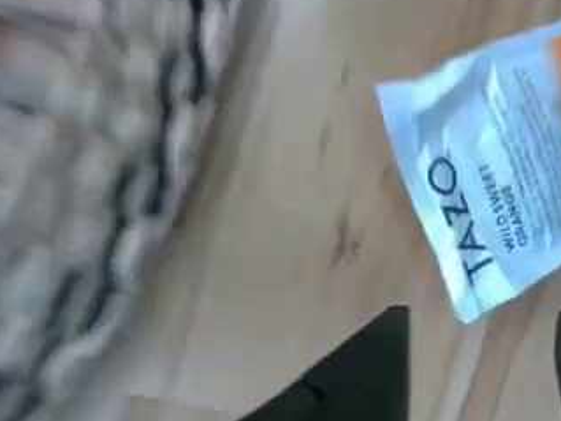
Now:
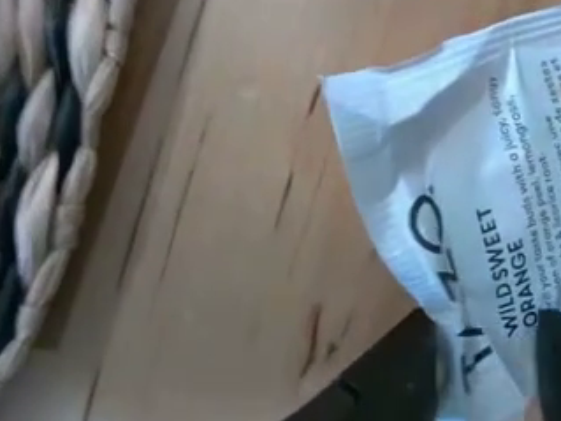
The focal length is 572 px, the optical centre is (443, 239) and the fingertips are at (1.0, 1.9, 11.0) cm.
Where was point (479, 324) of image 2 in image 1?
[483, 242]
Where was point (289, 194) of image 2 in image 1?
[328, 135]
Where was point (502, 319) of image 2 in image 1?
[502, 240]
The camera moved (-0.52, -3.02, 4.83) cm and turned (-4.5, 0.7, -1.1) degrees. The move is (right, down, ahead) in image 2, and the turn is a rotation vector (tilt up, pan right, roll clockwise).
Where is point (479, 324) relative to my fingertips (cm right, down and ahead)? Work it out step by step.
Match in image 1: (483, 242)
Lens distortion: small
Without the rotation = (483, 242) rotated by (4.5, -0.7, 1.1) degrees = (476, 198)
Parallax in y = 198 - 324 = -126 px
Pixels from centre = 198 - 239 = -41 px
Depth = (focal length * move down - pixels from centre * move ahead) / parallax = (572 * (-3.02) - (-41) * 4.83) / (-126) = (-1727.44 - (-198.03)) / (-126) = -1529.41 / (-126) = 12.1 cm
Right of the camera = (x - centre x) * depth / focal length = (479 - 443) * 12.1 / 572 = 0.8 cm
Down from the camera = (y - centre y) * depth / focal length = (324 - 239) * 12.1 / 572 = 1.8 cm
From the fingertips = (right, down, depth) - fingertips = (0.8, 1.8, 12.1) - (1.0, 1.9, 11.0) = (-0.2, -0.1, 1.1) cm
Between the fingers? maybe
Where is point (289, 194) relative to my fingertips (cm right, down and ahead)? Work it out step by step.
Match in image 1: (328, 135)
Lens distortion: small
Without the rotation = (328, 135) rotated by (4.5, -0.7, 1.1) degrees = (321, 85)
Parallax in y = 85 - 194 = -109 px
Pixels from centre = 85 - 239 = -154 px
Depth = (focal length * move down - pixels from centre * move ahead) / parallax = (572 * (-3.02) - (-154) * 4.83) / (-109) = (-1727.44 - (-743.82)) / (-109) = -983.62 / (-109) = 9.0 cm
Right of the camera = (x - centre x) * depth / focal length = (289 - 443) * 9.0 / 572 = -2.4 cm
Down from the camera = (y - centre y) * depth / focal length = (194 - 239) * 9.0 / 572 = -0.7 cm
From the fingertips = (right, down, depth) - fingertips = (-2.4, -0.7, 9.0) - (1.0, 1.9, 11.0) = (-3.4, -2.6, -2.0) cm
Between the fingers? no
